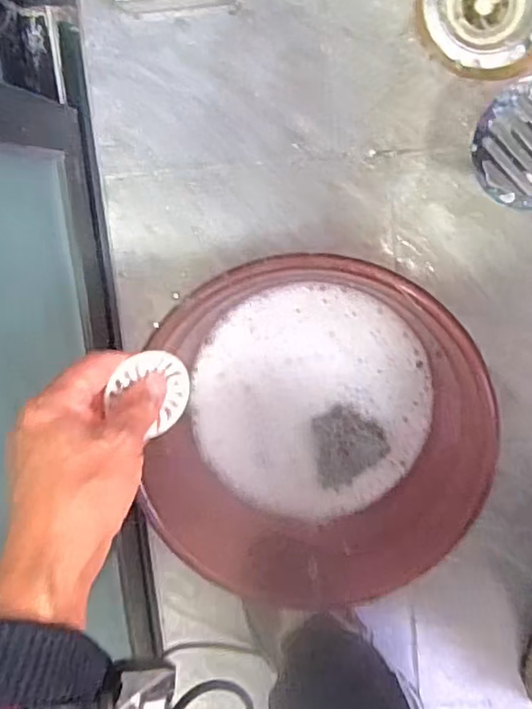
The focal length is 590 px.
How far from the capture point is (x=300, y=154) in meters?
0.562

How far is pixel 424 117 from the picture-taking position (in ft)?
1.795

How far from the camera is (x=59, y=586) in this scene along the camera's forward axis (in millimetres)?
298

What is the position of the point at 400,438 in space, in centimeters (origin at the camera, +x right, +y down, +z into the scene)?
(13.9, 8.6, 61.3)

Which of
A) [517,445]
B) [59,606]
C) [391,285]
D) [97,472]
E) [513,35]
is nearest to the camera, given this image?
[59,606]

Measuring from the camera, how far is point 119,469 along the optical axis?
0.335m

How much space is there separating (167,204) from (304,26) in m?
0.214

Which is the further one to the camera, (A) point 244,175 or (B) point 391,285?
(A) point 244,175

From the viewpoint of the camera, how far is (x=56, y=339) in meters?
0.546

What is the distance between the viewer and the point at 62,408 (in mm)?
342

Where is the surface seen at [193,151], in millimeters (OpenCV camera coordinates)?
(-71, -199, 572)

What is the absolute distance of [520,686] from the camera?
0.692m

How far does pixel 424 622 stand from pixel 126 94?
2.121 feet

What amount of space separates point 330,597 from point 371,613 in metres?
0.098

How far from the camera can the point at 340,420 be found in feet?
1.935

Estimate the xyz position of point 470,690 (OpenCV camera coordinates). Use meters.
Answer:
(0.237, 0.385, 0.706)

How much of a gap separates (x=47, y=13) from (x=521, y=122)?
0.438m

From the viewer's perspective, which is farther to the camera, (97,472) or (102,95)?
(102,95)

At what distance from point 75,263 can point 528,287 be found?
43.8 cm

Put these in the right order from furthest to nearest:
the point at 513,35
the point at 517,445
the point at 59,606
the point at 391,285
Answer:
the point at 517,445 → the point at 513,35 → the point at 391,285 → the point at 59,606

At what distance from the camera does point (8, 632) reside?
30.2 centimetres

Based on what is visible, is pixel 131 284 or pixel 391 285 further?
pixel 131 284

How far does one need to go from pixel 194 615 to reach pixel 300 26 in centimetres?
63.2
